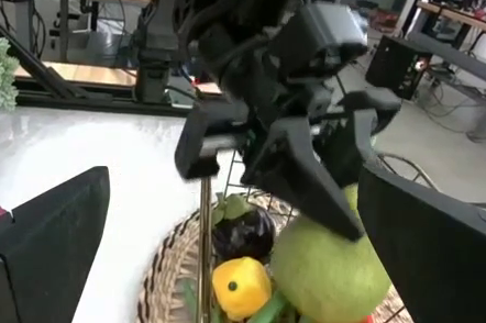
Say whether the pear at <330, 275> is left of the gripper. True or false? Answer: false
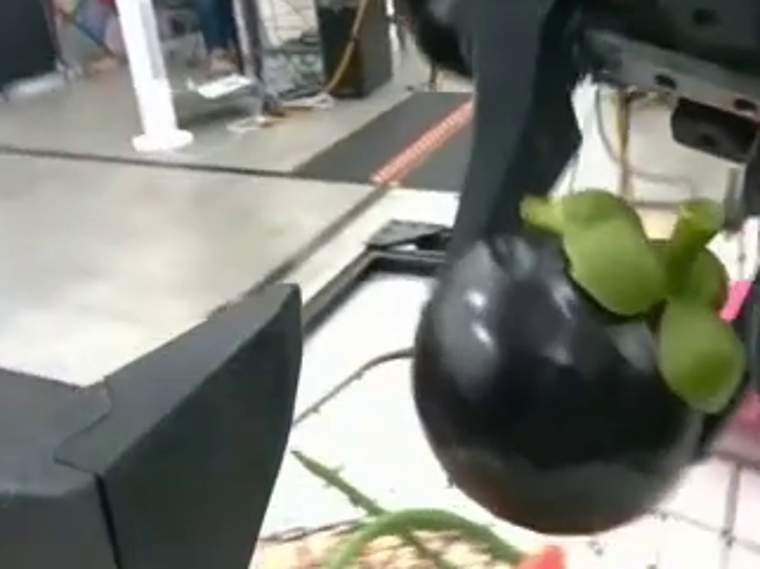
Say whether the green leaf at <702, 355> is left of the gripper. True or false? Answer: false
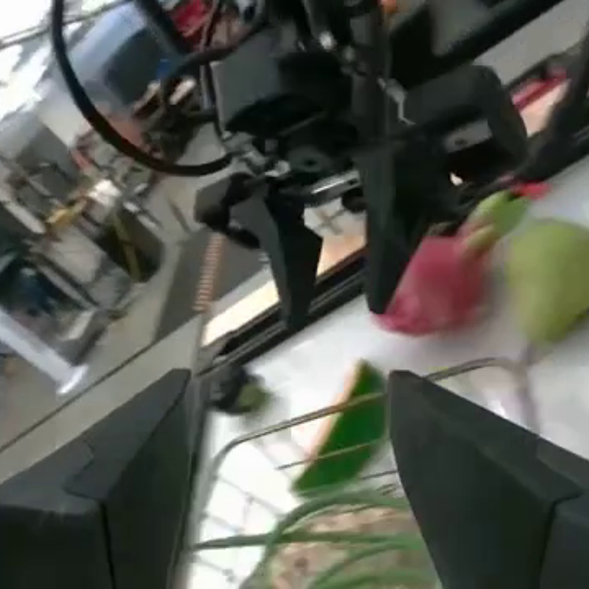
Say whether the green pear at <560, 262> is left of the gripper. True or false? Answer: false
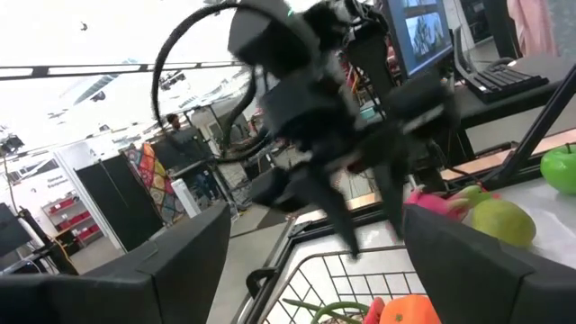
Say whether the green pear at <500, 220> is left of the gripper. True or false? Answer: false
